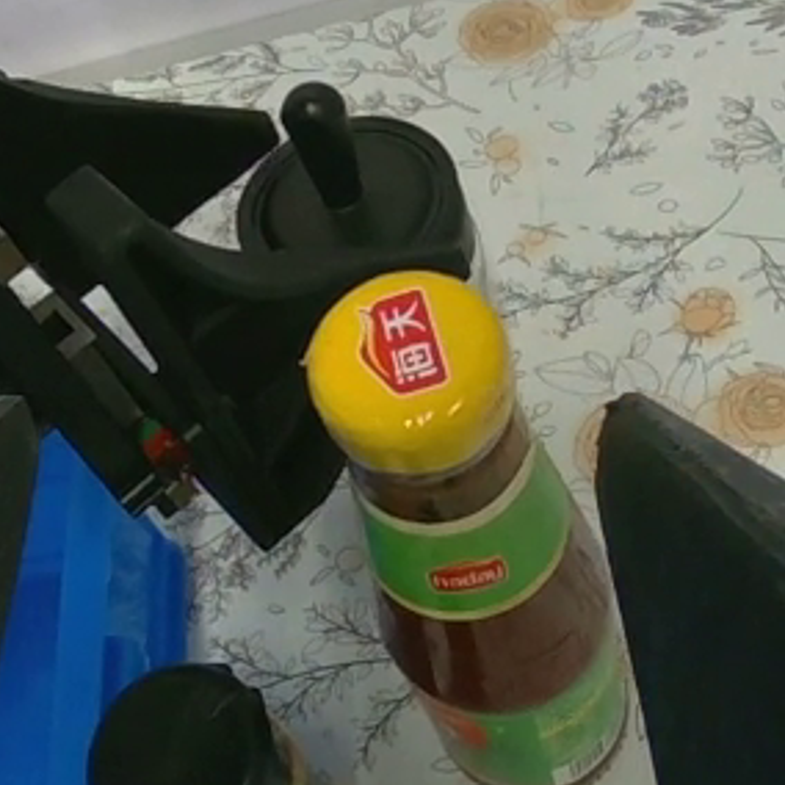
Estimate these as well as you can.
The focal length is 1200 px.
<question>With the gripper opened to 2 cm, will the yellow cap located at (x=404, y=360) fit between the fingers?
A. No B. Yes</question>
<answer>A</answer>
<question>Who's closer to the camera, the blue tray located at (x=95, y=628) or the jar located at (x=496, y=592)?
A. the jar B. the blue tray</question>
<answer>A</answer>
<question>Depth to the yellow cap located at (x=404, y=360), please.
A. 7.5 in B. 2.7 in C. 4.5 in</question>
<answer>A</answer>
